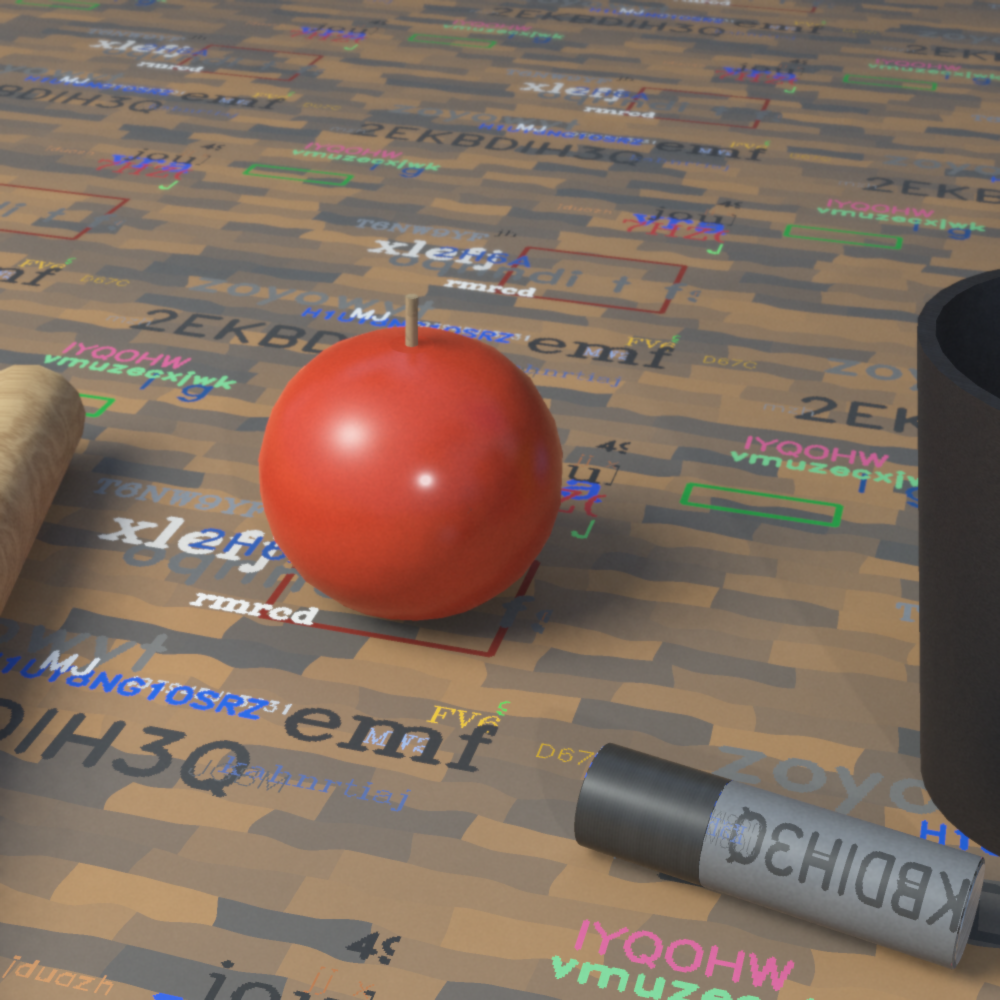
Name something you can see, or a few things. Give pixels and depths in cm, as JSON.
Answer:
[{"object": "battery", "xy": [781, 853], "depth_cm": 29.2}]

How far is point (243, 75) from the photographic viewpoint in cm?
72.5

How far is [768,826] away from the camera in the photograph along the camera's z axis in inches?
11.59

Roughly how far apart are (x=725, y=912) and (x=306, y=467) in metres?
0.12

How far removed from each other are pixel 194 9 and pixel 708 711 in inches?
21.99

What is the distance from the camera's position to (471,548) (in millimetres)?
350

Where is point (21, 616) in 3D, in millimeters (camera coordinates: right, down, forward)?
(-98, 24, 376)

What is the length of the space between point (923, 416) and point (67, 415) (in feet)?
0.67

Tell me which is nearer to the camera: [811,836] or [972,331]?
[811,836]

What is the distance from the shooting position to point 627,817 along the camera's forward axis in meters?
0.30

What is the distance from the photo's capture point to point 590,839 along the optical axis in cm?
30.7

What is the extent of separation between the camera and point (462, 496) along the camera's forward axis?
13.60 inches

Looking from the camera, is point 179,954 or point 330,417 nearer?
point 179,954

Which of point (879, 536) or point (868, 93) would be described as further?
point (868, 93)

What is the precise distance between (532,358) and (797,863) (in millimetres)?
228

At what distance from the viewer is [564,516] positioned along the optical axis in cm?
41.8

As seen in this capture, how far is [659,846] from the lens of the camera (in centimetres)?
30.0

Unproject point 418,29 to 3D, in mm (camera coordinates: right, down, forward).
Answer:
(-35, -204, 793)
